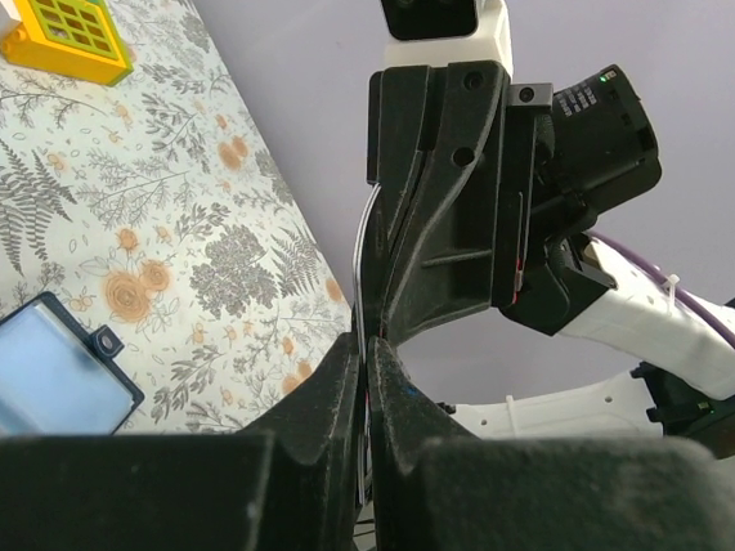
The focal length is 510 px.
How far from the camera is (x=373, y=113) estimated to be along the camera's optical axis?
220mm

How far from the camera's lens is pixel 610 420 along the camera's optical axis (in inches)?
17.96

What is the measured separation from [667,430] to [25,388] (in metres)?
0.492

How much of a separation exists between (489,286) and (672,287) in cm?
24.0

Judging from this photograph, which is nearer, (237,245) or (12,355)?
(12,355)

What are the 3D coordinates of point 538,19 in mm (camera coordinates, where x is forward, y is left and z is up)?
(649, -221, 329)

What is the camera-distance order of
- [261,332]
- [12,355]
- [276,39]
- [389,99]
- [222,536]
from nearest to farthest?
1. [222,536]
2. [389,99]
3. [12,355]
4. [261,332]
5. [276,39]

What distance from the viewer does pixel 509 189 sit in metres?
0.214

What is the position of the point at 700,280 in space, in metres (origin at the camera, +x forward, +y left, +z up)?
(0.659, -0.441, -0.006)

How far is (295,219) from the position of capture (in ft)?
2.394

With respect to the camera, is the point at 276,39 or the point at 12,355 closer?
the point at 12,355

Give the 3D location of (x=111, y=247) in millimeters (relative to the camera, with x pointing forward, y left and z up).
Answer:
(419, 214, 23)

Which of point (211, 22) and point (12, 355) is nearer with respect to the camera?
point (12, 355)

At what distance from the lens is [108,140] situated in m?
0.465

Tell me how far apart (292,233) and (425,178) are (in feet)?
1.767

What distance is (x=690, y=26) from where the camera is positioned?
59.7 centimetres

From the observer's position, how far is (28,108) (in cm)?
40.1

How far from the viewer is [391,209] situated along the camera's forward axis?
18.3cm

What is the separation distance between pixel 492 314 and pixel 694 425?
39.0 cm

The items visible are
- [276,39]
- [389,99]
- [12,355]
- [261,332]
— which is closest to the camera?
[389,99]

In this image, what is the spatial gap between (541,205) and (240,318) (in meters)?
0.346

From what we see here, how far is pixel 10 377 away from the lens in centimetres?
30.0

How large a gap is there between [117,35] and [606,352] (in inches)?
29.42
